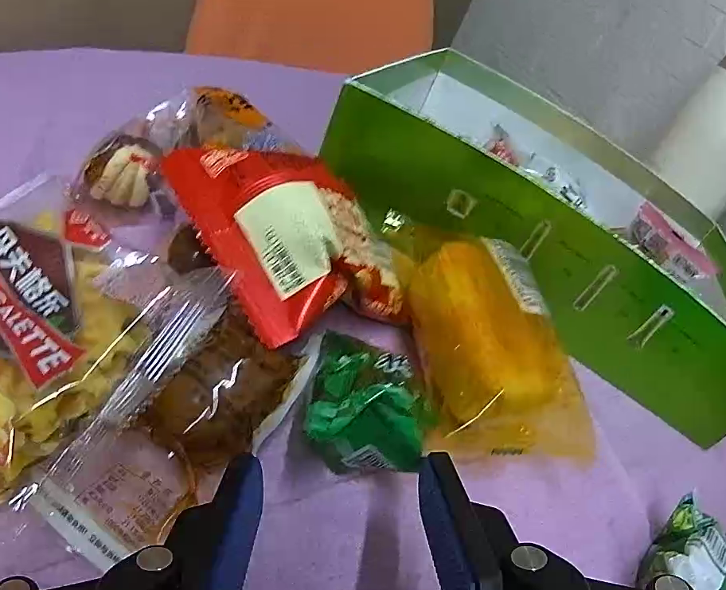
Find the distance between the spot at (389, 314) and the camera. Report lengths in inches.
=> Approximately 7.2in.
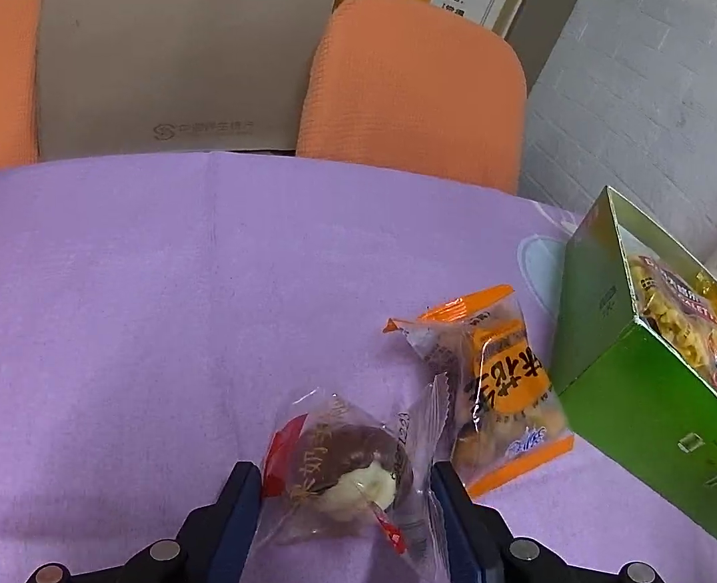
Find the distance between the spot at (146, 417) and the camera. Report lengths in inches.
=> Approximately 4.6in.
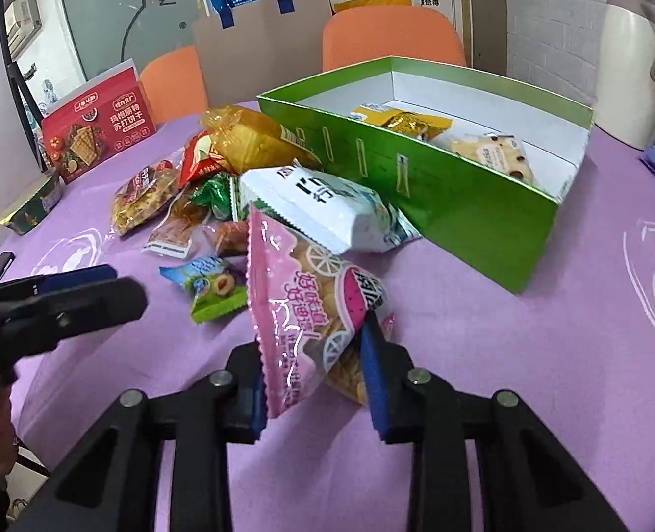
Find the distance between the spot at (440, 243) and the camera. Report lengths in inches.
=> Approximately 7.0in.
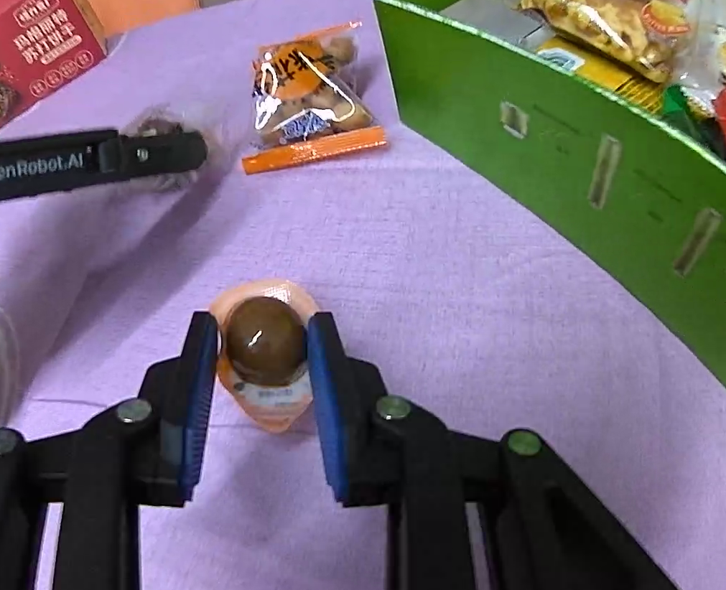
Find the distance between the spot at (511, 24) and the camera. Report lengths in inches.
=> Approximately 6.7in.
